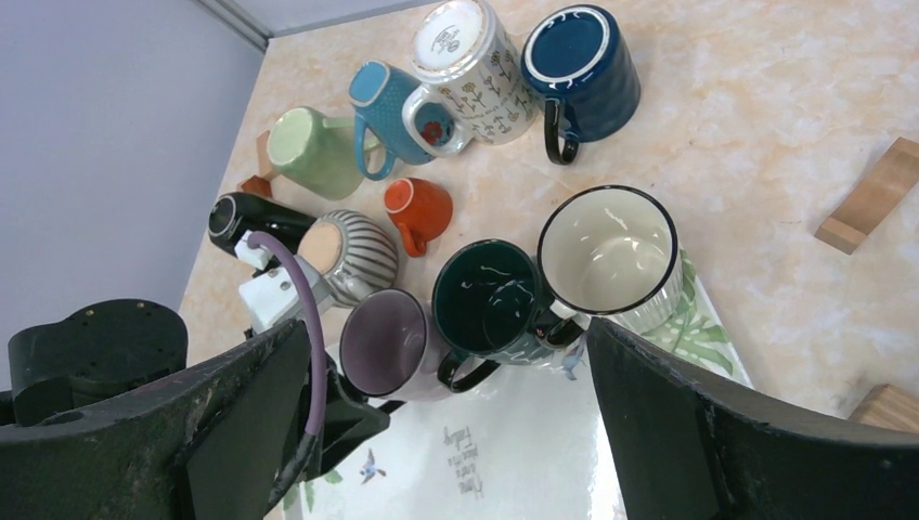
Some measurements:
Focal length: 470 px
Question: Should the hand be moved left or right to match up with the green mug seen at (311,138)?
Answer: left

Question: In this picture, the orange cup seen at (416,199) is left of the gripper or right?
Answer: left

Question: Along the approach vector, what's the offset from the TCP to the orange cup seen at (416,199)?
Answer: around 265 mm

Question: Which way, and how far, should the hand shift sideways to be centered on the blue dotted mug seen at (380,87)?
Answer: left 71 mm

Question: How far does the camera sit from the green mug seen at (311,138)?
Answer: around 507 mm

